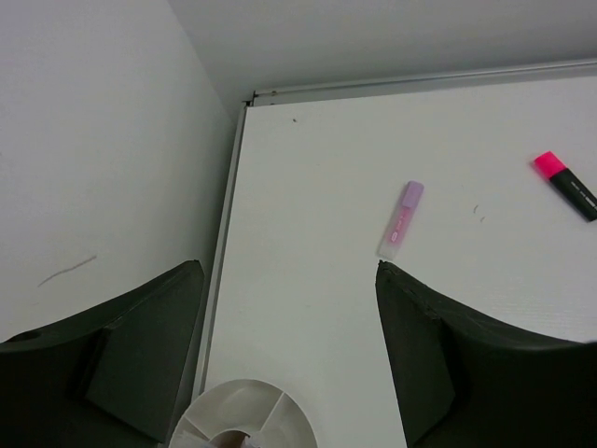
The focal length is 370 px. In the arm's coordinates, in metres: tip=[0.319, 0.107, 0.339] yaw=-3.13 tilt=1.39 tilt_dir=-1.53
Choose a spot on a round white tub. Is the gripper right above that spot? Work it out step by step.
Round white tub: pixel (244, 415)
Spot straight below the gripper: (353, 375)
Offset right in the image ≈ -0.116 m
Offset up in the image ≈ -0.042 m
Image right, in the arm's axes = (cos(yaw), sin(yaw)) = (cos(-3.13), sin(-3.13)) = (-1.000, -0.012)
Image up, in the arm's axes = (-sin(yaw), cos(yaw)) = (0.012, -1.000)
Move = offset right · image right + offset up · image up = -0.116 · (-1.000, -0.012) + (-0.042) · (0.012, -1.000) = (0.115, 0.043) m
New position = tip + move = (0.319, 0.107) + (0.115, 0.043) = (0.434, 0.150) m
Distance to move = √(0.115² + 0.043²) = 0.123 m
Lined up (within 0.02 m)? 0.123 ≥ 0.02, so no
